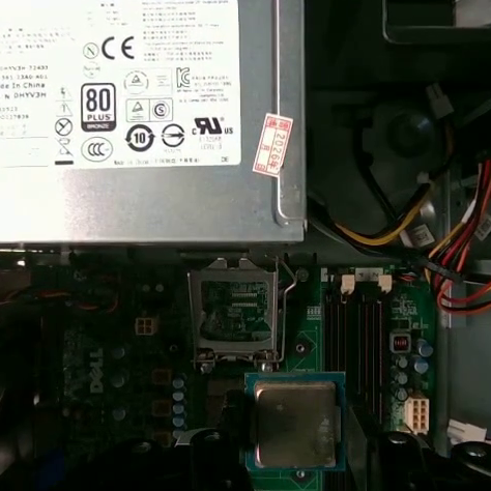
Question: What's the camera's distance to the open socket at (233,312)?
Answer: 9.6 inches.

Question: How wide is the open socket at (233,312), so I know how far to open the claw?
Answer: 1.9 inches.

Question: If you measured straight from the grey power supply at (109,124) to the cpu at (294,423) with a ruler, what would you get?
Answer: 4.7 inches.

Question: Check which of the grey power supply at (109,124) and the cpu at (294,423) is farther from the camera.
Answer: The cpu.

